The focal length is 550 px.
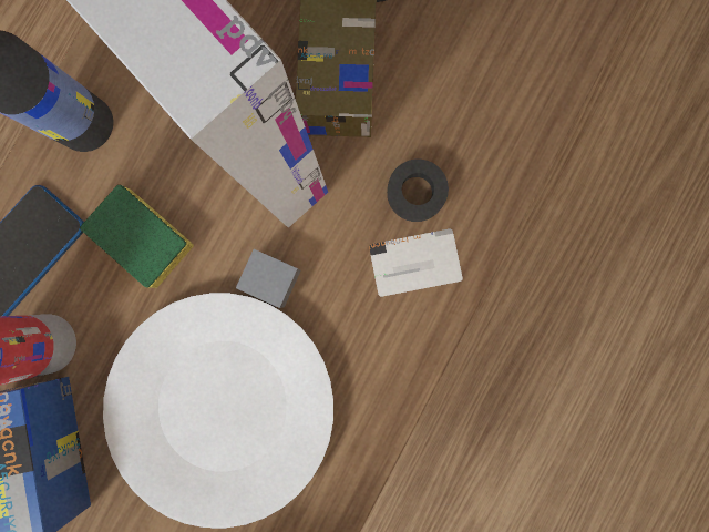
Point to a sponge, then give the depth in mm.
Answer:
(136,236), 531 mm

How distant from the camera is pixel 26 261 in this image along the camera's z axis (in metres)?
0.551

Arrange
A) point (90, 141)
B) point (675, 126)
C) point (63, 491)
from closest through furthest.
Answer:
1. point (63, 491)
2. point (90, 141)
3. point (675, 126)

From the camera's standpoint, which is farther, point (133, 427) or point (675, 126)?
point (675, 126)

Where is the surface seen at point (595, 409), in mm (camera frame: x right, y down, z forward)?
(608, 362, 1378)

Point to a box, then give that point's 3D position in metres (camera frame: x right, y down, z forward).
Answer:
(336,67), at (-0.017, -0.182, 0.500)

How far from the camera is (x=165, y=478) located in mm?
532

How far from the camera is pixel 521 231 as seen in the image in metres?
1.409

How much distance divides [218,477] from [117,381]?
13.6 centimetres

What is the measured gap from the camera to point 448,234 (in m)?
0.551

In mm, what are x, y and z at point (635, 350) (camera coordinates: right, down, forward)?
(712, 215, 1384)

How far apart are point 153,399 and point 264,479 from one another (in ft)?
0.443

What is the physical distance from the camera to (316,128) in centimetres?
53.5

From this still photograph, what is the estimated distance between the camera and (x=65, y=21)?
1.468 m

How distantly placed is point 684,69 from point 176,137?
1.405 metres

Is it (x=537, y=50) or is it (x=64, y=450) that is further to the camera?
(x=537, y=50)

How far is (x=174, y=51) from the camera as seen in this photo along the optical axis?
24.8 cm

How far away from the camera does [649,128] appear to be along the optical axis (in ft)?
4.650

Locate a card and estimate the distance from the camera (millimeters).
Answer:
(415,263), 550 millimeters

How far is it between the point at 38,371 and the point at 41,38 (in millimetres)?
1315
